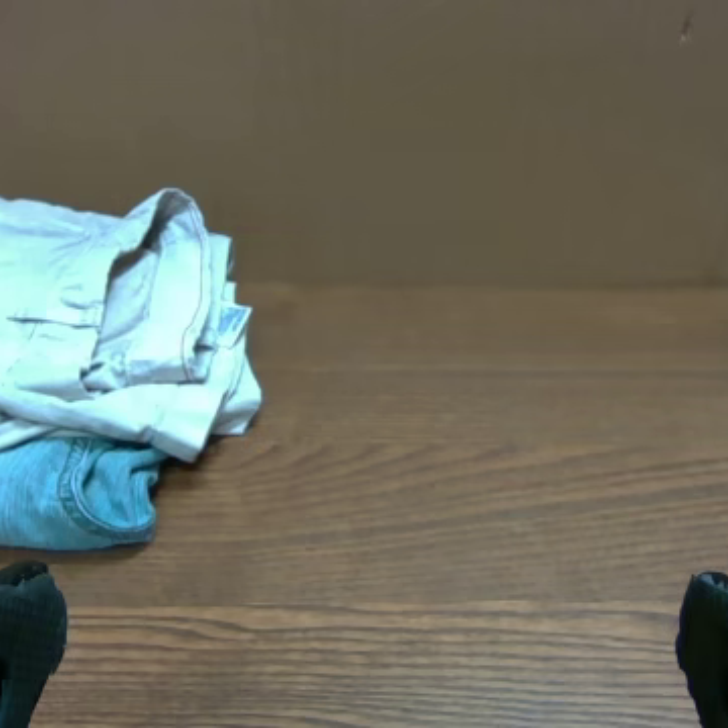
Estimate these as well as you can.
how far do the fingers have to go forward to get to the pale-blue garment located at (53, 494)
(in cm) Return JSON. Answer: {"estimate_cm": 17.6}
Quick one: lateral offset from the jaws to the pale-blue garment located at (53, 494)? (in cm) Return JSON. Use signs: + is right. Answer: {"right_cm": -14.9}
